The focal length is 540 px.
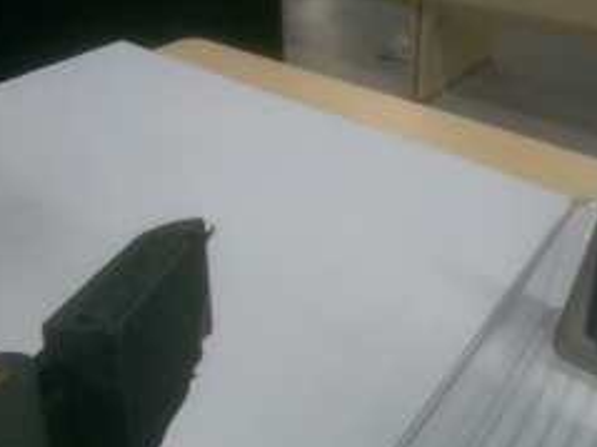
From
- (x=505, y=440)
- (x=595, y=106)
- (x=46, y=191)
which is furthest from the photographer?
(x=595, y=106)

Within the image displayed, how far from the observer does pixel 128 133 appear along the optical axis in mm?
479

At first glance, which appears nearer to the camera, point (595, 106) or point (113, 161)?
point (113, 161)

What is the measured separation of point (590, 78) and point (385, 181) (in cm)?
196.7

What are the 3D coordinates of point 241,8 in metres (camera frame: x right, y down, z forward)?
(-0.157, -0.600, 1.526)

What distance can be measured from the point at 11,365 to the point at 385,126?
45.6 cm

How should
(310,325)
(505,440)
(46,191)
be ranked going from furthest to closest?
1. (46,191)
2. (310,325)
3. (505,440)

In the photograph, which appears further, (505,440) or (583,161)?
(583,161)

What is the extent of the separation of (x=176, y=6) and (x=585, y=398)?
1.53 metres

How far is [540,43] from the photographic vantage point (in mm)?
2229

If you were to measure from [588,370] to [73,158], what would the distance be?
395 millimetres

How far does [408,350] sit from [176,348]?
0.21 meters

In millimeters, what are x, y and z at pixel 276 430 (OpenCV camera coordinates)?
(-10, 94, 249)

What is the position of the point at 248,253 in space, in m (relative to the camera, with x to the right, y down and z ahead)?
(-0.030, 0.019, 0.345)

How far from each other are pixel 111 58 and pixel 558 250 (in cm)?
52.1

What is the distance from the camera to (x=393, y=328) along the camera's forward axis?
28.8 centimetres

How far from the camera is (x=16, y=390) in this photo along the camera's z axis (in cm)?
6.4

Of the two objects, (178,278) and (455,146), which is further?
(455,146)

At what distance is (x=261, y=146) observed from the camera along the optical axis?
44.7 cm

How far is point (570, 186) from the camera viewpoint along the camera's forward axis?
15.82 inches

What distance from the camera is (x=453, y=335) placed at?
0.28 m

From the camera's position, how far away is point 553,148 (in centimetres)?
44.8

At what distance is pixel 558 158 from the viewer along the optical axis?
43.3 cm
